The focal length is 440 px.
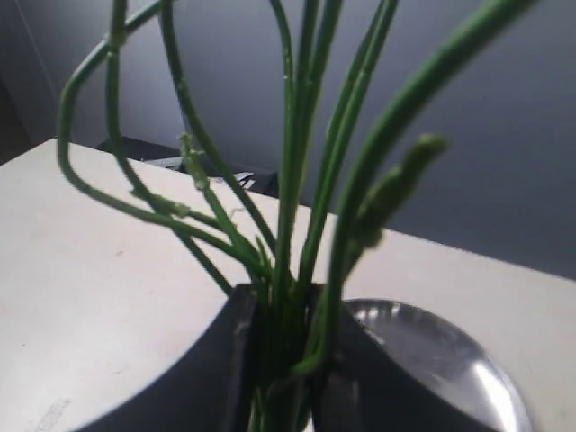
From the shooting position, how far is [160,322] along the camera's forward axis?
1.705 ft

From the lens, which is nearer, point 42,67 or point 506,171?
point 506,171

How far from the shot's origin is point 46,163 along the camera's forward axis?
2.740ft

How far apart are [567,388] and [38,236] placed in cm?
69.1

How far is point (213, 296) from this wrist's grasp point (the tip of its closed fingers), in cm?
44.5

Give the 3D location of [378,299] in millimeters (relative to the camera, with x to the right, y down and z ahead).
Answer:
(105, 117, 510)

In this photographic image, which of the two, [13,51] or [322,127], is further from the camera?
[13,51]

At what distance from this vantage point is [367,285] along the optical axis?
55.2cm

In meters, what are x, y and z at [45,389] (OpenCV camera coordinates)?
(-0.247, 0.196, 0.457)

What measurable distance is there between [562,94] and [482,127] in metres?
0.124

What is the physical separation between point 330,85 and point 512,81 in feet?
1.012

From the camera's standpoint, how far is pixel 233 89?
0.955 metres

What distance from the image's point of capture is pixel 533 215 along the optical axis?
822 mm

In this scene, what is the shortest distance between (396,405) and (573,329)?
0.528 meters

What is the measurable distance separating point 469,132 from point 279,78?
374 mm

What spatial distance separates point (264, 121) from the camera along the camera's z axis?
0.967 m

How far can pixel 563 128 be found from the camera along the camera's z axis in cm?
72.2

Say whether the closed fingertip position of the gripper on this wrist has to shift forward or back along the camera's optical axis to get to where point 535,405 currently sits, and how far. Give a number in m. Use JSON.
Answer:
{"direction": "forward", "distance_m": 0.301}

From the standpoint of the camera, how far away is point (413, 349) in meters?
0.470

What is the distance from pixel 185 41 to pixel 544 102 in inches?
26.92

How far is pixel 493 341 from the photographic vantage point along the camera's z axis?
0.480 metres

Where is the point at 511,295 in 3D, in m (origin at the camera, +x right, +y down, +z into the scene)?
(0.266, 0.116, 0.529)

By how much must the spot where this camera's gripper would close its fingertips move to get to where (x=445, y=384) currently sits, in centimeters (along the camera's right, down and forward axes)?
(15.5, 15.1, 31.6)

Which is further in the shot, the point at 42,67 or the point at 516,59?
the point at 42,67

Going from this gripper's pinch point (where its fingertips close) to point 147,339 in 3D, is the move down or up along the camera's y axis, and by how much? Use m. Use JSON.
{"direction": "down", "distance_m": 0.128}

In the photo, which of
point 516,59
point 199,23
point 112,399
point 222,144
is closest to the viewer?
point 112,399

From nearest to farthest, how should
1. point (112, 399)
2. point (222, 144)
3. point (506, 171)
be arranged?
point (112, 399)
point (506, 171)
point (222, 144)
